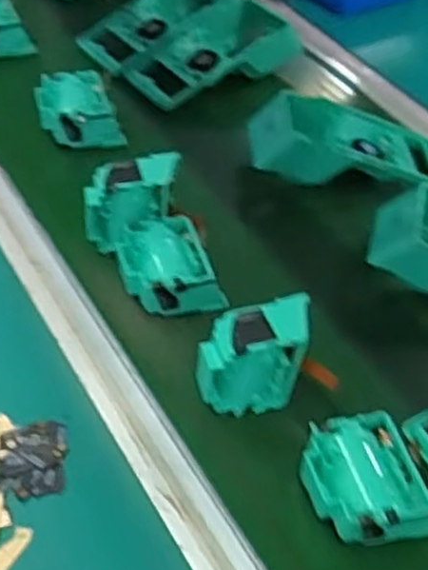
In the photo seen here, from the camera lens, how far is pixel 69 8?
0.936 meters

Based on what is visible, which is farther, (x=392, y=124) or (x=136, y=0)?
(x=136, y=0)

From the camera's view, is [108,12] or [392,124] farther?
[108,12]

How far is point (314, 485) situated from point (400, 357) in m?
0.168

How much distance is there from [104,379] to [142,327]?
0.063 m

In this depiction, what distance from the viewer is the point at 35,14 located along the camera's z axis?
0.917m

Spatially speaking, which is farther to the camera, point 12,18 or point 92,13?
point 92,13

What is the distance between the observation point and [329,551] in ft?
1.544

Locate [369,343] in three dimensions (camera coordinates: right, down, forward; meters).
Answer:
(0.122, 0.049, 0.581)

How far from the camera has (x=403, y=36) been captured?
0.997m

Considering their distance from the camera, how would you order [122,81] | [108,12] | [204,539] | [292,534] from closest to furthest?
[204,539] → [292,534] → [122,81] → [108,12]

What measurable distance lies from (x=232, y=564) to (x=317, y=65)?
2.143 feet

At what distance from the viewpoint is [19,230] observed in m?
0.621

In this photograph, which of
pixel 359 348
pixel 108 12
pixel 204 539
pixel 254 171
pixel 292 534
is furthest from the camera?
pixel 108 12

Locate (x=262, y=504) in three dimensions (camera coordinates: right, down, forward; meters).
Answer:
(0.034, 0.153, 0.487)

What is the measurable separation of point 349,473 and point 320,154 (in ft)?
1.123

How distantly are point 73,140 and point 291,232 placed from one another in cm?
23.0

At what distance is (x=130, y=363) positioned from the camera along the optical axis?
0.538 m

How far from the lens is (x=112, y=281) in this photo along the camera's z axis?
23.52 inches

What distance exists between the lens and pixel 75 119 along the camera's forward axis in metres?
0.700

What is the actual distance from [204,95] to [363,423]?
17.96 inches

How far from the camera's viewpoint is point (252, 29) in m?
0.873

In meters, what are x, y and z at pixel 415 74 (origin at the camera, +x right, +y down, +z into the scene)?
(0.253, -0.261, 1.002)
